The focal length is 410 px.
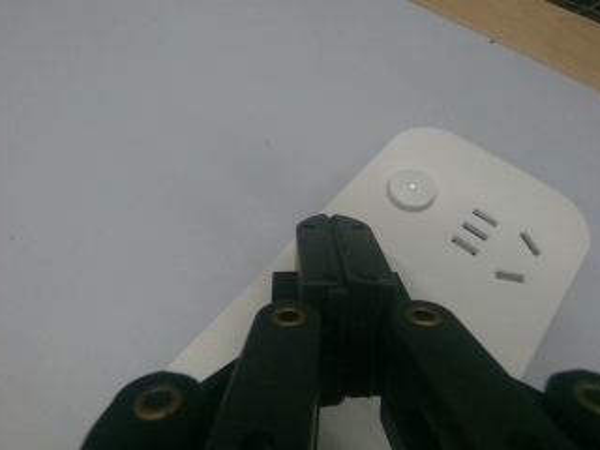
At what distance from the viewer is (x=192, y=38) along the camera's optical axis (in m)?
0.214

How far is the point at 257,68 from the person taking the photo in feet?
0.667

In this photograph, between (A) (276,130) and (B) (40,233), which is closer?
(B) (40,233)

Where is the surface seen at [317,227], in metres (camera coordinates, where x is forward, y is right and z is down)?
(0.096, 0.004, 0.001)

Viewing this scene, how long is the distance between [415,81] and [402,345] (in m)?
0.170

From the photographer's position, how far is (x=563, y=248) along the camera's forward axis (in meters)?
0.120

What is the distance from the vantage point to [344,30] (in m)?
0.222

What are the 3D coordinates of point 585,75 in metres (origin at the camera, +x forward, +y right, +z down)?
(0.232, 0.159, -0.083)

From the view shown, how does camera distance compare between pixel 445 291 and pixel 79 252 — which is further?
pixel 79 252

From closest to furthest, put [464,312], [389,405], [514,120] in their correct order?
[389,405], [464,312], [514,120]

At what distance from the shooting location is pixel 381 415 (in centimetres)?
7.6

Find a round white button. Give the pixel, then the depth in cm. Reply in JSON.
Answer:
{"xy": [411, 188], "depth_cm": 12.7}

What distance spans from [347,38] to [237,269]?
145 mm

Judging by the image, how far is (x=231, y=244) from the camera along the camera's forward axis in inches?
5.96

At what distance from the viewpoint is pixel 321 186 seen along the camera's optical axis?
167 mm

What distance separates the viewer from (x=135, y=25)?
218mm

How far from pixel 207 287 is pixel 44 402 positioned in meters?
0.060

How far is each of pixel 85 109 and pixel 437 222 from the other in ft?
0.529
